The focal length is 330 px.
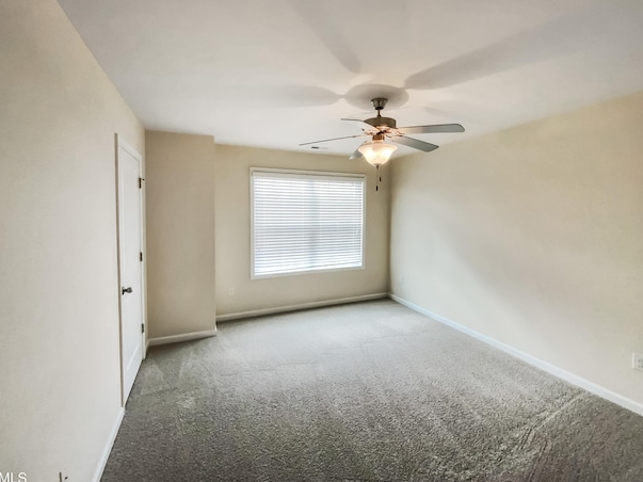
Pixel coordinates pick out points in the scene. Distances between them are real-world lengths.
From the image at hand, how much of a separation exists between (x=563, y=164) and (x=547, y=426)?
7.12 ft

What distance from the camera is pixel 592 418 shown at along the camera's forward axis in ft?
7.80

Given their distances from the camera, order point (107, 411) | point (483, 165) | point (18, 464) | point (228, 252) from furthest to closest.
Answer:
point (228, 252) → point (483, 165) → point (107, 411) → point (18, 464)

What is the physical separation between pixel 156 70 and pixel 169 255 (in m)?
2.11

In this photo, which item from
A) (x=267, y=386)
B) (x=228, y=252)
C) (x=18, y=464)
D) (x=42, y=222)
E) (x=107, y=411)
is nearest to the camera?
(x=18, y=464)

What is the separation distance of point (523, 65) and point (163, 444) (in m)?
3.28

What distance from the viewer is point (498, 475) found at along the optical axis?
186 cm

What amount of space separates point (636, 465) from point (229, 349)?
3353mm

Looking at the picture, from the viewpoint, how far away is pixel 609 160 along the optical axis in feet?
8.47

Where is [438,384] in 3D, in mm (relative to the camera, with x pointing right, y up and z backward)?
(1040, -1271, -2871)

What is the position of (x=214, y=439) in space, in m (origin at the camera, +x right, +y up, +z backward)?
(-0.70, -1.32, -2.18)

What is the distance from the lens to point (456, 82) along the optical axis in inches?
88.7

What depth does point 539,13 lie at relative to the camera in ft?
4.89

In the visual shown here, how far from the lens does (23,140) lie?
1.18m

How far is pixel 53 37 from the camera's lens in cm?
146

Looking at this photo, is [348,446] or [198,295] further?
[198,295]

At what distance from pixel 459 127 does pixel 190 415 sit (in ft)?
9.22

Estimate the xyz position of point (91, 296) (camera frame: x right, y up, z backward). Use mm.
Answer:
(-1290, -316, -1878)

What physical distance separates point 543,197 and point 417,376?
207cm

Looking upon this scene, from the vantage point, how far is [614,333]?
260cm

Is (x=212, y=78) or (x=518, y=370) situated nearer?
(x=212, y=78)

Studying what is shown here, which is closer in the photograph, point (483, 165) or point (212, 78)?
point (212, 78)

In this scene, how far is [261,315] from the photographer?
4726mm
